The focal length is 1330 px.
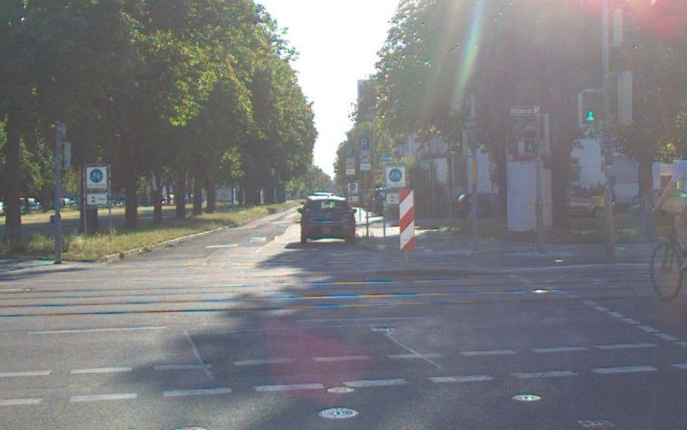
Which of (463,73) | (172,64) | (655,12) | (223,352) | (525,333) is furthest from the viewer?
(172,64)

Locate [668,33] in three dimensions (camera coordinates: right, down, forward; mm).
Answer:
(7550, -4017, 30562)

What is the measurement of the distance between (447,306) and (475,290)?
2.52m

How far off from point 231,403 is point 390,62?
150 feet

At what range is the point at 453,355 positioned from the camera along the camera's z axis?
39.2ft

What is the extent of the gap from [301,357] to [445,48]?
31.6 meters

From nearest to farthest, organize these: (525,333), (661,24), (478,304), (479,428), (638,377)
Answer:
(479,428), (638,377), (525,333), (478,304), (661,24)

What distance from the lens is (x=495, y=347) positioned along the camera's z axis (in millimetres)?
12418

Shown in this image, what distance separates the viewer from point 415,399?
9740 millimetres

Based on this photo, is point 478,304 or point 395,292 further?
point 395,292

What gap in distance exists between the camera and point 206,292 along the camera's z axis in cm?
1937

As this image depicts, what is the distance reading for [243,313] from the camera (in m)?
15.8

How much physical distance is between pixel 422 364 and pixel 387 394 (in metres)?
1.51

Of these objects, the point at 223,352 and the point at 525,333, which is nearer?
the point at 223,352

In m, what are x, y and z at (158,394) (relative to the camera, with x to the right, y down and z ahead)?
(-1.41, 1.30, 10.20)

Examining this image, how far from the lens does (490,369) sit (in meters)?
11.1

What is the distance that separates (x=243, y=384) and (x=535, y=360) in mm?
2612

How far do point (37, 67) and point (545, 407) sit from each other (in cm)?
2874

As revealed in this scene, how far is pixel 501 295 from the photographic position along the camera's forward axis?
1739 centimetres

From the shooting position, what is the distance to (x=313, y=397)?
9866 millimetres

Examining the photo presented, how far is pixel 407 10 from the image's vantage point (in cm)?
5597

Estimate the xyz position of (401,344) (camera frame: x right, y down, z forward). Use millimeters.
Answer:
(555, 1183, 12712)

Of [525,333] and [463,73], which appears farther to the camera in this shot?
[463,73]
